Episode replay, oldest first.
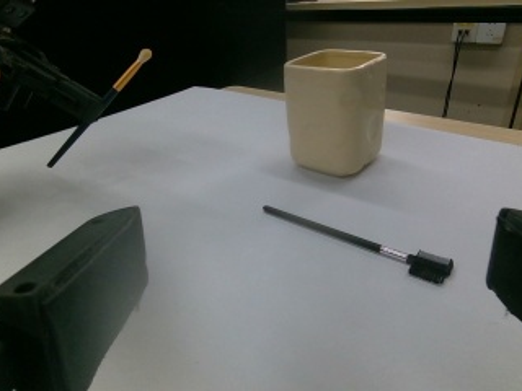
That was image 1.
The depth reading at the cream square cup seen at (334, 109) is 12.5 inches.
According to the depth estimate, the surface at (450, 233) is 10.6 inches from the camera.
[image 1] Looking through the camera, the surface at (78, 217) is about 14.0 inches away.
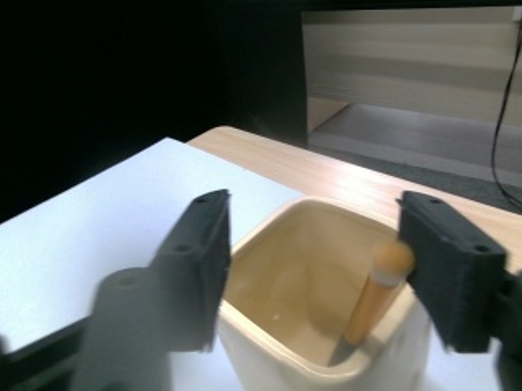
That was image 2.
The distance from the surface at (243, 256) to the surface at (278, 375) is 2.3 inches.
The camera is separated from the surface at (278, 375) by 5.0 inches.
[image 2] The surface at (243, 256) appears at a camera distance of 6.7 inches.
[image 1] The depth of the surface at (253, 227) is 12.1 inches.
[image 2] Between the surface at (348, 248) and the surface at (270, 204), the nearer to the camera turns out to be the surface at (348, 248).
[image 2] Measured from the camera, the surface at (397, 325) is 4.7 inches away.
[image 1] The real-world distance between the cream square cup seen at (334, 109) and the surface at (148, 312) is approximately 8.8 inches.
